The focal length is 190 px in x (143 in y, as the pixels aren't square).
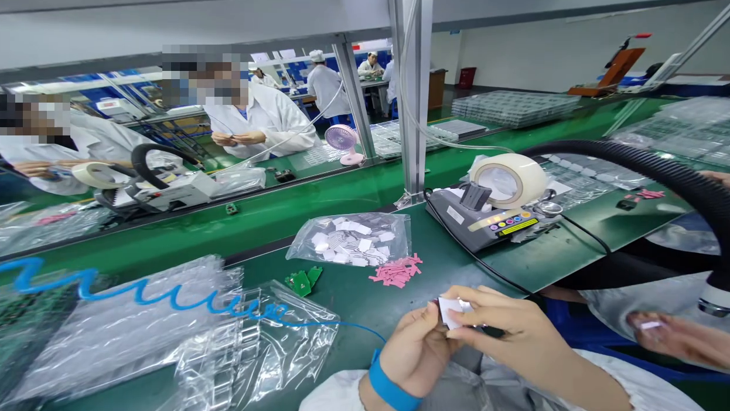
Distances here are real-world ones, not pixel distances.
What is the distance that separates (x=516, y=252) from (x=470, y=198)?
0.223 metres

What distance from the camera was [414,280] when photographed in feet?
1.212

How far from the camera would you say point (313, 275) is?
0.421 m

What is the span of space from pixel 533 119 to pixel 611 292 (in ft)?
3.207

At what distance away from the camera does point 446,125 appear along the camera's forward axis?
3.205ft

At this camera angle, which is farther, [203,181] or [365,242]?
[203,181]

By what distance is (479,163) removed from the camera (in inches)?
12.21

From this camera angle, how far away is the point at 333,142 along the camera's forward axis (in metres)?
0.735

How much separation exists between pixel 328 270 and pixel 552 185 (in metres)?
0.574

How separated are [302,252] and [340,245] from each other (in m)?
0.096

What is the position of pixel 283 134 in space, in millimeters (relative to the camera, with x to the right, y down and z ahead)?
(-391, -462, 970)

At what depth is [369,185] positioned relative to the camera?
2.961 feet

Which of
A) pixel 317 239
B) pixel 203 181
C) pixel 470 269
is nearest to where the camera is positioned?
pixel 470 269

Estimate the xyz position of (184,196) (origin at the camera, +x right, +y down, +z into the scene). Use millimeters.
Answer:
(-625, -40, 743)

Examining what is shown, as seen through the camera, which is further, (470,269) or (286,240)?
(286,240)

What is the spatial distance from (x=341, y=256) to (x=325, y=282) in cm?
7.5

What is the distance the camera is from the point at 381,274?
391mm

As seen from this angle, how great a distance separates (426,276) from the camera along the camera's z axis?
0.372 m

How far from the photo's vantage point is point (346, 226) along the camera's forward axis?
1.574 ft

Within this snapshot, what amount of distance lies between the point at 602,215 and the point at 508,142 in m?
0.708

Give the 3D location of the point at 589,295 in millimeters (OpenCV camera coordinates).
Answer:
(714, 380, 495)

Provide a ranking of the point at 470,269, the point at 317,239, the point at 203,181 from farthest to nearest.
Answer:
the point at 203,181 > the point at 317,239 > the point at 470,269
